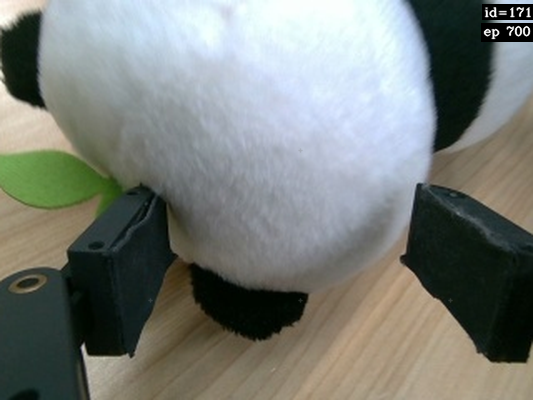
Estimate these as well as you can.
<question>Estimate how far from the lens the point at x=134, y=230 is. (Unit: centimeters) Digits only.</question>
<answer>7.3</answer>
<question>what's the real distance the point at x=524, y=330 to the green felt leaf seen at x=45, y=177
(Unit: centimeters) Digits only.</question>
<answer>17.5</answer>
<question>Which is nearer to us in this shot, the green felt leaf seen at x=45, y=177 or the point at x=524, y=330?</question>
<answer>point at x=524, y=330</answer>
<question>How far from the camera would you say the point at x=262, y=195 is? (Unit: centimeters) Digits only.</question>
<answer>10.1</answer>
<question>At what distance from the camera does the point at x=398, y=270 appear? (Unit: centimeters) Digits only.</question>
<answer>18.2</answer>
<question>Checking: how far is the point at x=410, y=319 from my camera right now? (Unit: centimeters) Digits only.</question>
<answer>16.8</answer>
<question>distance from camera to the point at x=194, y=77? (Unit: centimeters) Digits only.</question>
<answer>9.2</answer>
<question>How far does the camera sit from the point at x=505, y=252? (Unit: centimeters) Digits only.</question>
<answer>6.5</answer>
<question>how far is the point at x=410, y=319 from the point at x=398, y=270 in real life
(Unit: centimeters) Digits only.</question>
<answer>2.4</answer>
